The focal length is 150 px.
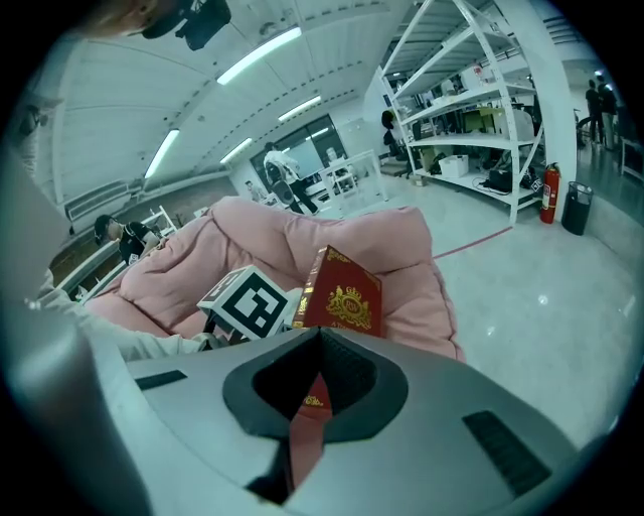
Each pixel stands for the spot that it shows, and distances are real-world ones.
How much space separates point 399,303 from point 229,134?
14.497 feet

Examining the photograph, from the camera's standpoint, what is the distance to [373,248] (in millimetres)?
366

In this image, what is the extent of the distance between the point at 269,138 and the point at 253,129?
2.495ft

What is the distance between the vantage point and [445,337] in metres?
0.23

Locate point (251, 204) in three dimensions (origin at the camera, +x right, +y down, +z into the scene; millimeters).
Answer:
(-253, -179, 480)

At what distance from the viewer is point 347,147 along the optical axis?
372.7cm

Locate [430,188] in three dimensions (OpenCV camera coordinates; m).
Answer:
(1.311, -0.839, 1.596)

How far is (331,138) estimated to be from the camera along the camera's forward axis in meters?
3.74

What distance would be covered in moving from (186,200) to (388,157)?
5.46m

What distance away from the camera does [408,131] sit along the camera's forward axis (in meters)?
1.68

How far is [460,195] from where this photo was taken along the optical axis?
119.7cm

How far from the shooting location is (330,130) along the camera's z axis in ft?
11.89

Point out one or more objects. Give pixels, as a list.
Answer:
- book (342, 297)

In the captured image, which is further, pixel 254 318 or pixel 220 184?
pixel 220 184

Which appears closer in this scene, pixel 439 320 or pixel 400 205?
pixel 439 320

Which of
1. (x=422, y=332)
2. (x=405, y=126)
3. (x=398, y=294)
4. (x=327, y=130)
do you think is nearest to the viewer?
(x=422, y=332)

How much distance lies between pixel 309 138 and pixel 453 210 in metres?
4.33

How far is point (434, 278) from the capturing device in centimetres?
31.2
